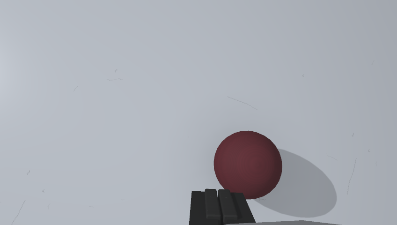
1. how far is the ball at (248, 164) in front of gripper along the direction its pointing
The ball at (248, 164) is 2 centimeters ahead.
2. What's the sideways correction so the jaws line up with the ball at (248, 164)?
2 centimeters right, more or less.
